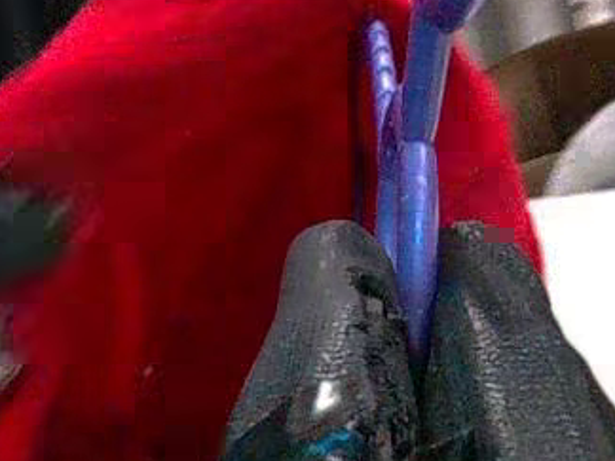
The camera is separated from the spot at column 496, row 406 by 2.5 inches.
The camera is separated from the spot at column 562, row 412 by 2.4 inches.
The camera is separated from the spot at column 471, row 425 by 2.5 inches.
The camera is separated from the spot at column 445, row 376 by 2.7 inches.
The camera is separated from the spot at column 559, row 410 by 2.5 inches.
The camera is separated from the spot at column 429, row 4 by 2.9 inches.
